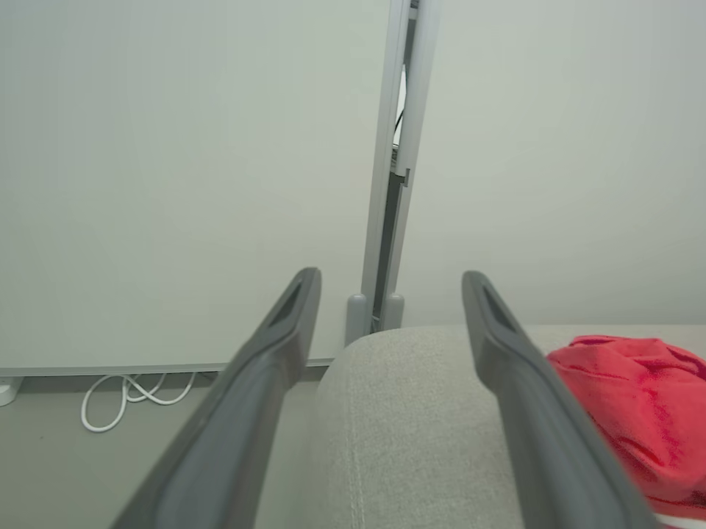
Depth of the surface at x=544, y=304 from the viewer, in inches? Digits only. 32.1
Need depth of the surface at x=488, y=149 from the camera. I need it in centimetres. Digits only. 64.2
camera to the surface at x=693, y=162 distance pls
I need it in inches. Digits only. 27.3
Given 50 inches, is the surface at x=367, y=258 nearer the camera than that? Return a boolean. true
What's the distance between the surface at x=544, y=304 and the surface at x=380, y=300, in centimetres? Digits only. 40.3
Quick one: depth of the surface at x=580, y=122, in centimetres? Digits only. 63.4
